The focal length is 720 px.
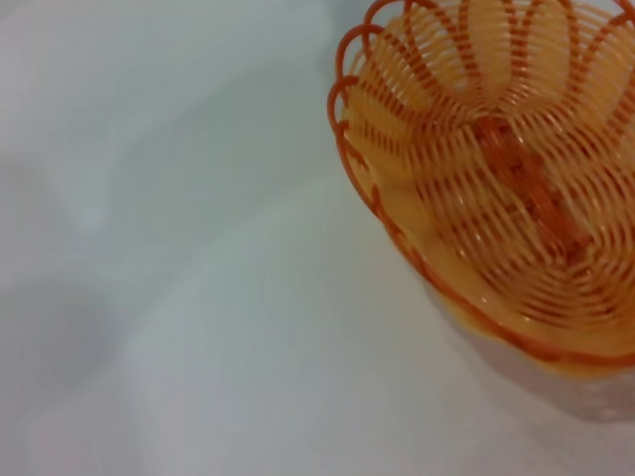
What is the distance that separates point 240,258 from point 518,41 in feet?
0.494

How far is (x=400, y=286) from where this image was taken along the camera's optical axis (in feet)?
0.955

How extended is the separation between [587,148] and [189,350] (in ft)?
0.577

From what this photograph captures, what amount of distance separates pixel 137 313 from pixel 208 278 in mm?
32

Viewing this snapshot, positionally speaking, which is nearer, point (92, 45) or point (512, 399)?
point (512, 399)

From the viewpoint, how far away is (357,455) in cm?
25.5

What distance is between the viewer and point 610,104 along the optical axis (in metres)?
0.286

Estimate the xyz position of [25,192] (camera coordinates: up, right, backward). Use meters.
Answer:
(0.022, -0.140, -0.350)

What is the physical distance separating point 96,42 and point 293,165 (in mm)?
155

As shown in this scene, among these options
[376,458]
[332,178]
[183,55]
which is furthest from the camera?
[183,55]

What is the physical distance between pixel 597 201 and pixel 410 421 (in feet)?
0.353

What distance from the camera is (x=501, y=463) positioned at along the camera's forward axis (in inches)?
9.70

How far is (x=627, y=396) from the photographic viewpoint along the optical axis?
0.834 ft

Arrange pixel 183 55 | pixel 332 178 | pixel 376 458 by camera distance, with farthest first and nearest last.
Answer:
pixel 183 55 > pixel 332 178 > pixel 376 458

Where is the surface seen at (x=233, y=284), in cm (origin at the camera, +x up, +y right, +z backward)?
(-1.9, -3.5, -30.3)

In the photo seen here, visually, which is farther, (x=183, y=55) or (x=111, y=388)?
(x=183, y=55)

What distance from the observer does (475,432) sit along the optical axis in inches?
9.98

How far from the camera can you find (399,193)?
0.902 feet

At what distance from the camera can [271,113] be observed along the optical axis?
0.359 metres

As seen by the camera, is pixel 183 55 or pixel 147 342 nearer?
pixel 147 342

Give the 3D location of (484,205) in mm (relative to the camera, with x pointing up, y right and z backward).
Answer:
(12, 64, -278)

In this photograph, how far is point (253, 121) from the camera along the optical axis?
35.8 cm

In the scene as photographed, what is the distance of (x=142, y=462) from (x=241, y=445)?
3.6 cm
